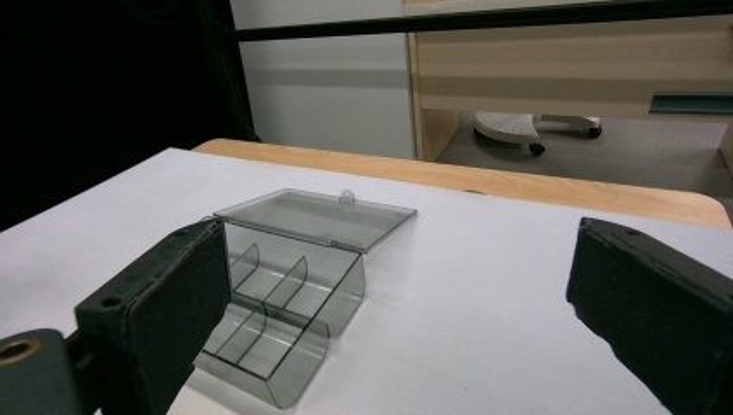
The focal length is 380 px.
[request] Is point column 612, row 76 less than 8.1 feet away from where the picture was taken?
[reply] Yes.
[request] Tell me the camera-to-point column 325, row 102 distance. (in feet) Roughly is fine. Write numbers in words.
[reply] Six feet.
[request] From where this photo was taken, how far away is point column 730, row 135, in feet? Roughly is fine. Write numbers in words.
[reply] Five feet.
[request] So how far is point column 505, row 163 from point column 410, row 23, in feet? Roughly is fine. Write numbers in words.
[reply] Three feet.
